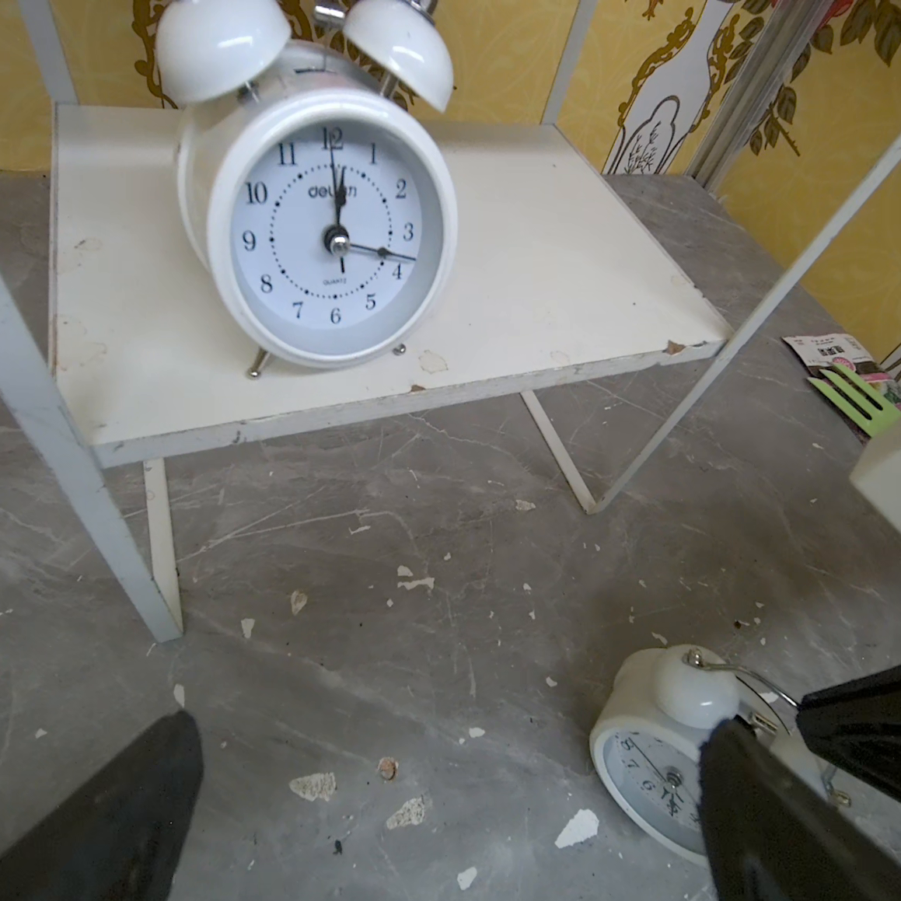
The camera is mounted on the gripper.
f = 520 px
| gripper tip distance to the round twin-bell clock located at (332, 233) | 13 centimetres |
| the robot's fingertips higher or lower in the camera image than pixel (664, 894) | higher |
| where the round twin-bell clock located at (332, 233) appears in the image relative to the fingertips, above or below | above |
